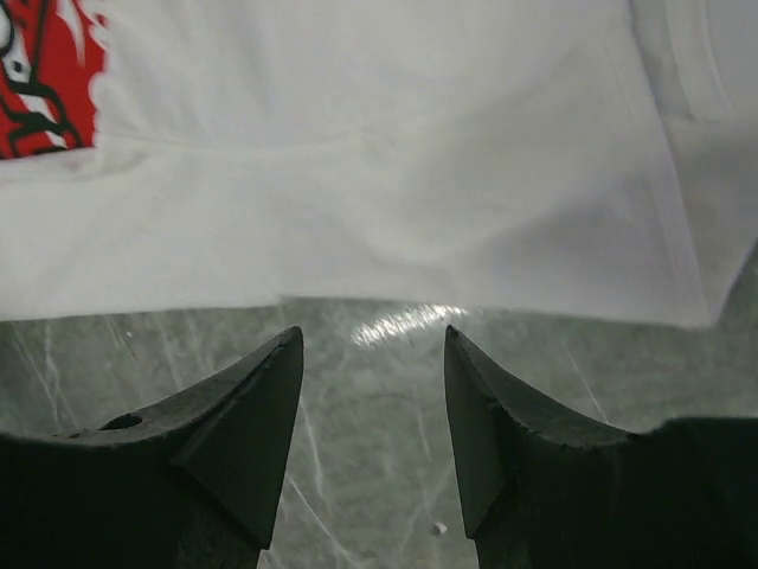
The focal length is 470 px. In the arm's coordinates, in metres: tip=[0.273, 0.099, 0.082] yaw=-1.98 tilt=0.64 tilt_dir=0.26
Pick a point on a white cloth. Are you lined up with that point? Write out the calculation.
White cloth: pixel (454, 151)
Where the gripper would land if lowered straight down: (445, 268)
Offset right in the image ≈ 0.002 m
Offset up in the image ≈ 0.051 m
Image right, in the arm's axes = (cos(yaw), sin(yaw)) = (cos(-1.98), sin(-1.98)) = (-0.398, -0.917)
Image up, in the arm's axes = (-sin(yaw), cos(yaw)) = (0.917, -0.398)
Move = offset right × image right + offset up × image up = 0.002 × (-0.398, -0.917) + 0.051 × (0.917, -0.398) = (0.046, -0.022) m
Target = tip + move = (0.273, 0.099) + (0.046, -0.022) = (0.319, 0.077) m
Distance to move = √(0.046² + (-0.022)²) = 0.051 m
Lined up (within 0.02 m)? 0.051 ≥ 0.02, so no
